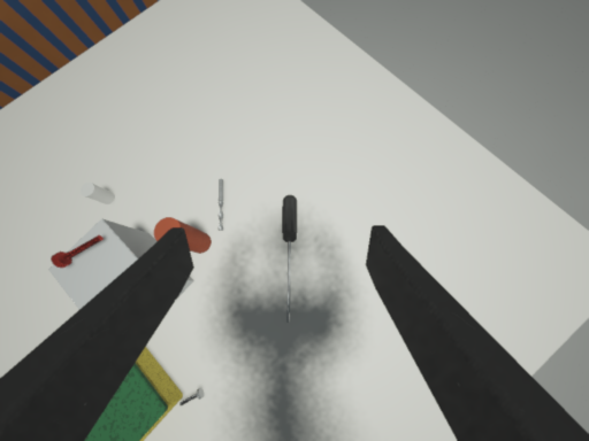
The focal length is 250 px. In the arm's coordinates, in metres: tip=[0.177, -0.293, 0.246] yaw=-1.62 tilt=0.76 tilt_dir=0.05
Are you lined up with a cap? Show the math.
Cap: at (97, 193)
Going straight down, the gripper lands at: (302, 270)
Error right in the picture ~ -0.241 m
Error up in the picture ~ 0.093 m
Picture right, in the arm's axes = (cos(yaw), sin(yaw)) = (cos(-1.62), sin(-1.62)) = (-0.049, -0.999)
Picture up, in the arm's axes = (-sin(yaw), cos(yaw)) = (0.999, -0.049)
Move = error right * picture right + error up * picture up = -0.241 * (-0.049, -0.999) + 0.093 * (0.999, -0.049) = (0.105, 0.236) m
Goal = tip + move = (0.177, -0.293) + (0.105, 0.236) = (0.282, -0.057) m
Distance to move = sqrt(0.105**2 + 0.236**2) = 0.258 m
Lined up (within 0.02 m)? 0.258 >= 0.02, so no
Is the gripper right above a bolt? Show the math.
Bolt: at (196, 395)
Going straight down, the gripper lands at: (302, 270)
Error right in the picture ~ -0.110 m
Error up in the picture ~ -0.123 m
Picture right, in the arm's axes = (cos(yaw), sin(yaw)) = (cos(-1.62), sin(-1.62)) = (-0.049, -0.999)
Picture up, in the arm's axes = (-sin(yaw), cos(yaw)) = (0.999, -0.049)
Move = error right * picture right + error up * picture up = -0.110 * (-0.049, -0.999) + (-0.123) * (0.999, -0.049) = (-0.117, 0.116) m
Goal = tip + move = (0.177, -0.293) + (-0.117, 0.116) = (0.060, -0.177) m
Distance to move = sqrt((-0.117)**2 + 0.116**2) = 0.165 m
Lined up (within 0.02 m)? 0.165 >= 0.02, so no
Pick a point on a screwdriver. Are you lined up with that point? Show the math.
Screwdriver: at (289, 236)
Going straight down, the gripper lands at: (302, 270)
Error right in the picture ~ -0.013 m
Error up in the picture ~ 0.036 m
Picture right, in the arm's axes = (cos(yaw), sin(yaw)) = (cos(-1.62), sin(-1.62)) = (-0.049, -0.999)
Picture up, in the arm's axes = (-sin(yaw), cos(yaw)) = (0.999, -0.049)
Move = error right * picture right + error up * picture up = -0.013 * (-0.049, -0.999) + 0.036 * (0.999, -0.049) = (0.037, 0.011) m
Goal = tip + move = (0.177, -0.293) + (0.037, 0.011) = (0.214, -0.282) m
Distance to move = sqrt(0.037**2 + 0.011**2) = 0.039 m
Lined up (within 0.02 m)? 0.039 >= 0.02, so no
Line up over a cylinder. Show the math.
Cylinder: at (193, 236)
Going straight down, the gripper lands at: (302, 270)
Error right in the picture ~ -0.108 m
Error up in the picture ~ 0.034 m
Picture right, in the arm's axes = (cos(yaw), sin(yaw)) = (cos(-1.62), sin(-1.62)) = (-0.049, -0.999)
Picture up, in the arm's axes = (-sin(yaw), cos(yaw)) = (0.999, -0.049)
Move = error right * picture right + error up * picture up = -0.108 * (-0.049, -0.999) + 0.034 * (0.999, -0.049) = (0.039, 0.106) m
Goal = tip + move = (0.177, -0.293) + (0.039, 0.106) = (0.216, -0.187) m
Distance to move = sqrt(0.039**2 + 0.106**2) = 0.113 m
Lined up before the move (within 0.02 m)? 0.113 >= 0.02, so no
